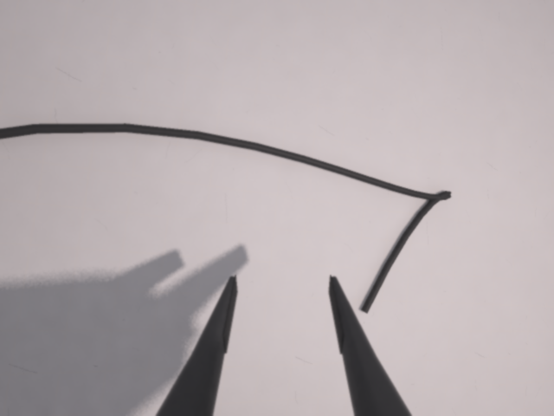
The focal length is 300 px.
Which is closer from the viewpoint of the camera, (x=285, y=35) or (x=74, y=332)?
(x=74, y=332)

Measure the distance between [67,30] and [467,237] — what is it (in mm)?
305

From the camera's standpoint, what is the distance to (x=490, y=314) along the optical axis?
251 millimetres

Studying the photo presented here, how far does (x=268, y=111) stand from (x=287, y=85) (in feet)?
0.076

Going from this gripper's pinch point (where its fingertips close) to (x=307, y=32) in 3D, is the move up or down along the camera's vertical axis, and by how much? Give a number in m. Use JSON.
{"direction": "up", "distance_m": 0.154}

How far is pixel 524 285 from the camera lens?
264 mm

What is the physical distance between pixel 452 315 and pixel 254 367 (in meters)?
0.160

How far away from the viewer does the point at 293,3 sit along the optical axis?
206mm

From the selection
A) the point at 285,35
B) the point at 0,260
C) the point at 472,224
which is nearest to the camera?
the point at 0,260

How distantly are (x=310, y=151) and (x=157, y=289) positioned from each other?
129 millimetres

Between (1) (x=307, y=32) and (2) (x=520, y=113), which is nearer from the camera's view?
(1) (x=307, y=32)

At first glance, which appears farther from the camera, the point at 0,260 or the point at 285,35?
the point at 285,35

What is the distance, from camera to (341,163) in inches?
8.41

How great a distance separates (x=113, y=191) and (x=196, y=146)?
0.053 meters

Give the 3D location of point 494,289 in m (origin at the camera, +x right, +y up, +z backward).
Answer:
(0.181, -0.068, -0.253)

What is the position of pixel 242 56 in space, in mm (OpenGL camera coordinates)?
(-22, 97, -194)

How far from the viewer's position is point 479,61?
256mm

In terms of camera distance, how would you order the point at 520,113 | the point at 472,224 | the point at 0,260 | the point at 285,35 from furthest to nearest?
the point at 520,113, the point at 472,224, the point at 285,35, the point at 0,260

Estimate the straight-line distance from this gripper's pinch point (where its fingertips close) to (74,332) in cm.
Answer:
11.8

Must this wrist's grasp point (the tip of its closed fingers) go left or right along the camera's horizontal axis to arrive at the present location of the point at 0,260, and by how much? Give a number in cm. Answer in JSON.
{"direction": "left", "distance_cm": 14.2}

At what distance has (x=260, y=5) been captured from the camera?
199 millimetres

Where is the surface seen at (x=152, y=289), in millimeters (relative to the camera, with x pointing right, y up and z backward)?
(-71, -47, -175)

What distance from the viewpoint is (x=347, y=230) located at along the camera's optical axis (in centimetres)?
21.4

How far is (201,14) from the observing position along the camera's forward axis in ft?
0.615

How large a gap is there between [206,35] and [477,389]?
33.0 centimetres

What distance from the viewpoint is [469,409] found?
24.2 centimetres

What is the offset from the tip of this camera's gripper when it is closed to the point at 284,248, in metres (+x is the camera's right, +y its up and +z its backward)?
(0.002, 0.008, -0.062)
